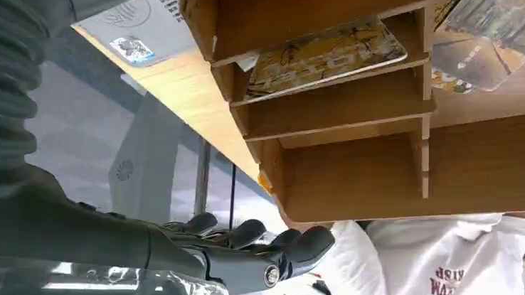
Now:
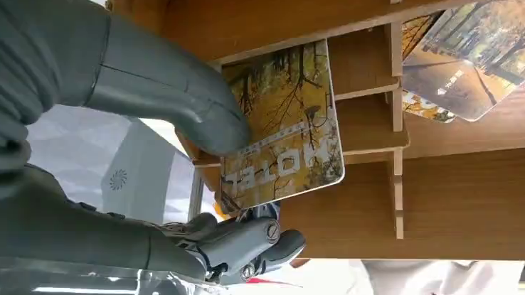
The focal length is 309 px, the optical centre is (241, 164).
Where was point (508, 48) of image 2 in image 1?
[521, 24]
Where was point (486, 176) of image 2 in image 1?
[499, 141]
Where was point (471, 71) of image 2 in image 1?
[488, 46]
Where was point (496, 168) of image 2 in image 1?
[509, 133]
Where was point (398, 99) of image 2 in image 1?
[428, 71]
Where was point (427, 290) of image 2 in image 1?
[435, 264]
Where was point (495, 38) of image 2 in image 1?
[509, 16]
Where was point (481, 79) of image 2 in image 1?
[497, 53]
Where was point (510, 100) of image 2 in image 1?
[524, 70]
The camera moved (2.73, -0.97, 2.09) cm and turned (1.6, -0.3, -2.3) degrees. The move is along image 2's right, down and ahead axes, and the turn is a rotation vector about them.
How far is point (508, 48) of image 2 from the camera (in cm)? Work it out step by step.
In image 1: (521, 24)
Lens distortion: small
Corrected for the turn = (521, 24) rotated by (-1.6, 0.3, 2.3) degrees = (526, 45)
Parallax in x = 526 - 508 = 18 px
Pixels from centre = 526 - 241 = 285 px
Depth = (focal length × move right - pixels from centre × move ahead) / parallax = (309 × 2.73 - 285 × 2.09) / 18 = (843.57 - 595.65) / 18 = 247.92 / 18 = 13.8 cm
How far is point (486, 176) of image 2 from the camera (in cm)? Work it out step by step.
In image 1: (499, 141)
Lens distortion: small
Corrected for the turn = (499, 141) rotated by (-1.6, 0.3, 2.3) degrees = (502, 160)
Parallax in x = 502 - 486 = 16 px
Pixels from centre = 502 - 241 = 261 px
Depth = (focal length × move right - pixels from centre × move ahead) / parallax = (309 × 2.73 - 261 × 2.09) / 16 = (843.57 - 545.49) / 16 = 298.08 / 16 = 18.6 cm
